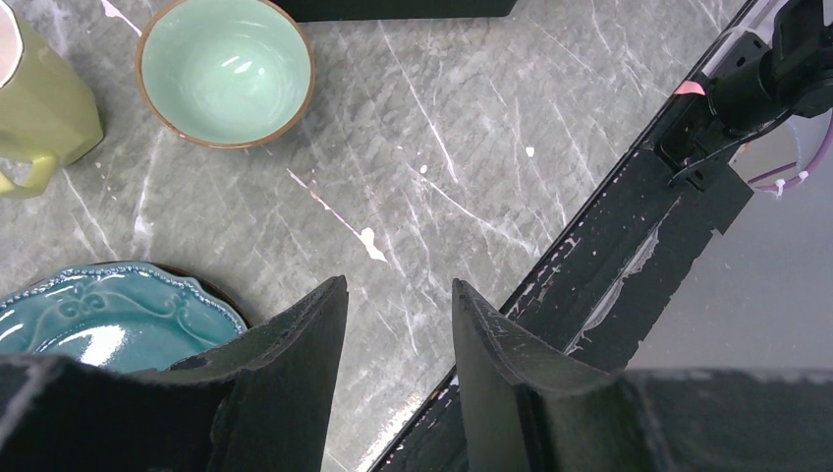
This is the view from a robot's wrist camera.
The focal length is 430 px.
Measuring the pale yellow mug at column 50, row 123's sideways offset from the gripper along the camera's left-to-right axis, is it negative or positive?
(a) negative (b) positive
a
If the camera wanted to lean toward the pale yellow mug at column 50, row 123, which way would it lean, left or right?
(a) right (b) left
b
Suppose a robot must pull the pale green bowl at column 224, row 54, not push it, so it ends up further off-centre in the image. Which side of the pale green bowl at column 224, row 54 should the gripper hold, right or left?
(a) left (b) right
a
